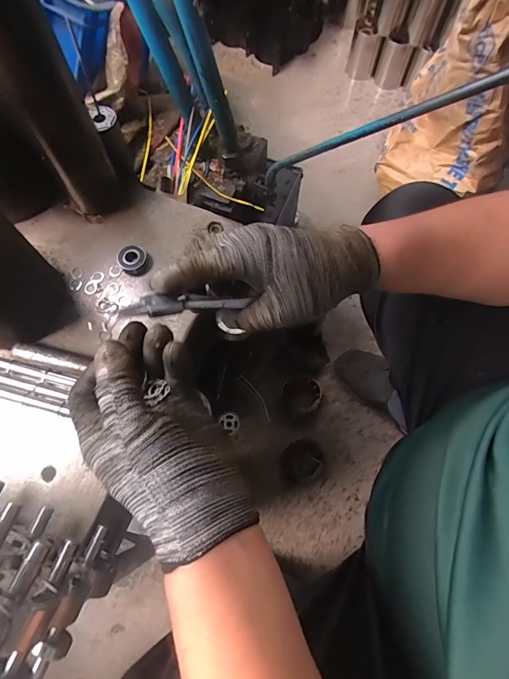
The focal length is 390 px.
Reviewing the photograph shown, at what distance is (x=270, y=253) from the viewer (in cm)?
28.6

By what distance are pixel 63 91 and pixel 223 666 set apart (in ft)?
1.51

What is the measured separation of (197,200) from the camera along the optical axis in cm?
60.4

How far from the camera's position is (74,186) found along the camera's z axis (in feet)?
1.46

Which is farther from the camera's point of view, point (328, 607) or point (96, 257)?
point (96, 257)

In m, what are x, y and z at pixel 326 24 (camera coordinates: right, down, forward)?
(0.250, -1.085, 1.333)

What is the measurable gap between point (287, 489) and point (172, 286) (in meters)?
0.62

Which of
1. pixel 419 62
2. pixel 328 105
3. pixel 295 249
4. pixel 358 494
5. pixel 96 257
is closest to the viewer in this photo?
pixel 295 249

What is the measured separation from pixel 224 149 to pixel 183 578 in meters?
0.56

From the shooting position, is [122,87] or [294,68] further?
[294,68]

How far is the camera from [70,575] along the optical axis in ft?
0.99

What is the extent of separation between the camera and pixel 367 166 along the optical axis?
1023 mm

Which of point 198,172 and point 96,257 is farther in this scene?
point 198,172

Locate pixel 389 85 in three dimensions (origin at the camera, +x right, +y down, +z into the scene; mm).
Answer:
(417, -784, 1195)

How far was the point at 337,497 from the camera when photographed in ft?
2.56

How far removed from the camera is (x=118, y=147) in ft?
1.55

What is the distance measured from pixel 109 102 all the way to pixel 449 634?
763 millimetres

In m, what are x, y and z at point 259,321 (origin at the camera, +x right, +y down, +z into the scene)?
(0.004, -0.014, 0.305)

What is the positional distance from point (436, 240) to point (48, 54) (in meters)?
0.37

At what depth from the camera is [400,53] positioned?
40.62 inches

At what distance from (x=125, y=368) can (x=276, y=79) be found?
1.29m

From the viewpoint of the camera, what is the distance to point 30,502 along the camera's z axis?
37.0cm

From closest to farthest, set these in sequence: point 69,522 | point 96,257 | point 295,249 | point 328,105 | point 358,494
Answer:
point 295,249, point 69,522, point 96,257, point 358,494, point 328,105
